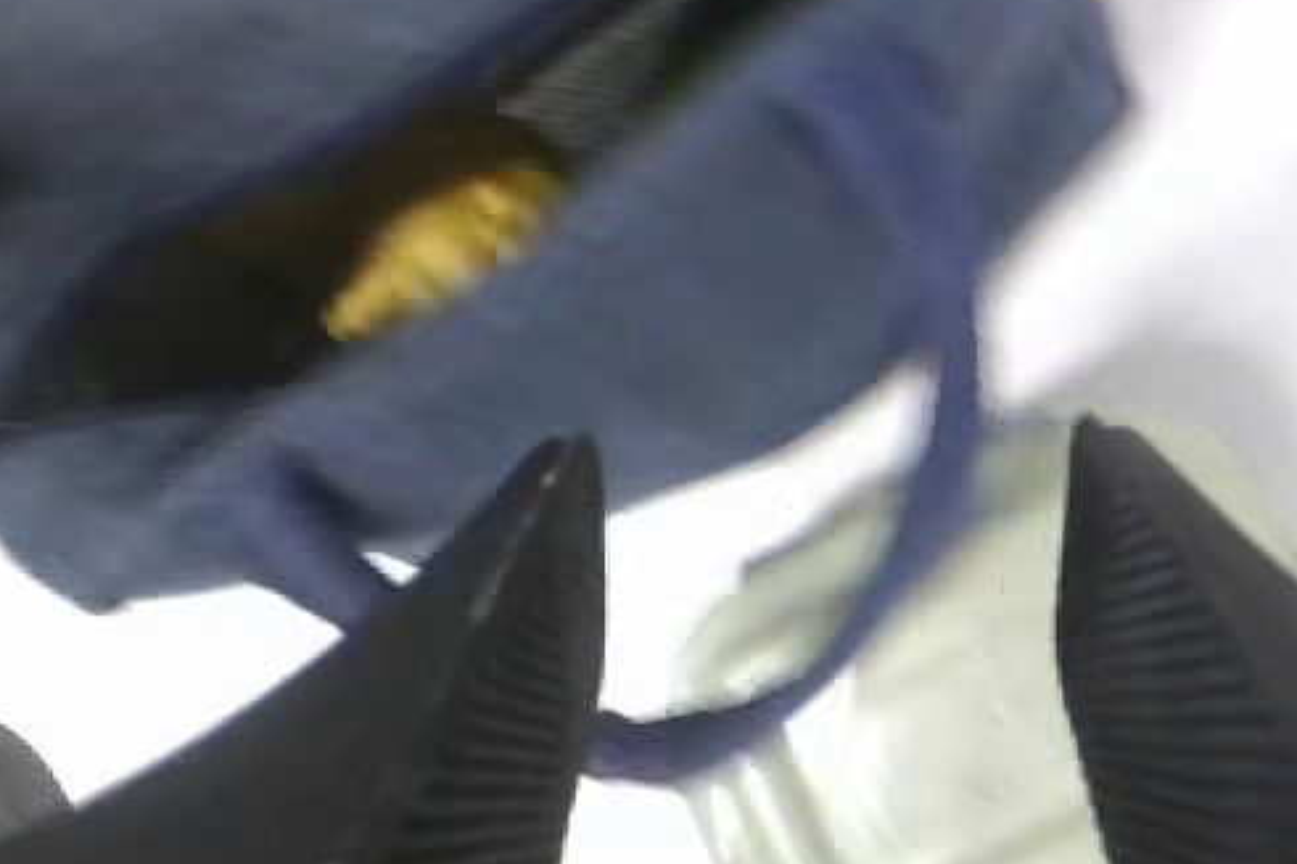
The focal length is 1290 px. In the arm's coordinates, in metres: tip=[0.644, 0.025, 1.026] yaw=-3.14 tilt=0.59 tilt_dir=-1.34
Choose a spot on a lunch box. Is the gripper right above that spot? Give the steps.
Lunch box: pixel (968, 749)
Where the gripper would land: (946, 470)
Gap right in the picture ~ 0.006 m
Gap up in the picture ~ -0.058 m
Picture right, in the arm's axes = (cos(yaw), sin(yaw)) = (cos(-3.14), sin(-3.14)) = (-1.000, -0.002)
Picture up, in the arm's axes = (-sin(yaw), cos(yaw)) = (0.002, -1.000)
Move = gap right * picture right + gap up * picture up = 0.006 * (-1.000, -0.002) + (-0.058) * (0.002, -1.000) = (-0.006, 0.058) m
Goal = tip + move = (0.644, 0.025) + (-0.006, 0.058) = (0.638, 0.083) m
Distance to move = sqrt((-0.006)**2 + 0.058**2) = 0.058 m
Lined up (within 0.02 m)? 0.058 >= 0.02, so no
